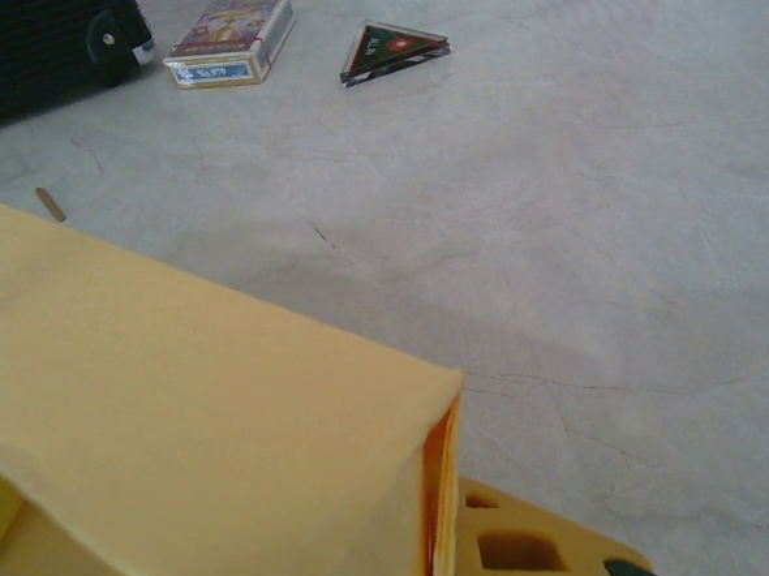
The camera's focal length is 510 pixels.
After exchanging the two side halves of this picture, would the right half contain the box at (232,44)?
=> Yes.
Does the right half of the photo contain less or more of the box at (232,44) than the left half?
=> Less.
